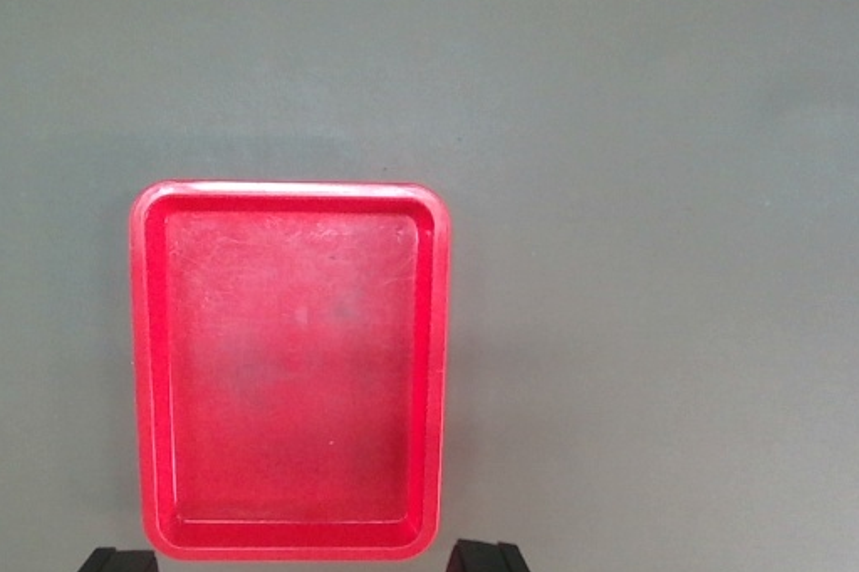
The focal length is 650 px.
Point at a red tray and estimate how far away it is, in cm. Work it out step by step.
Location: (289, 299)
Edges: (290, 183), (290, 559)
Size in the image = 559 − 183 = 376 px
Real size ≈ 33.0 cm
Depth = focal length × real size ÷ size in the image = 650 × 33.0 ÷ 376 = 57.0 cm
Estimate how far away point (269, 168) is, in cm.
55.1
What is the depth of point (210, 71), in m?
0.54
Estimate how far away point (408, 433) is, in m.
0.59
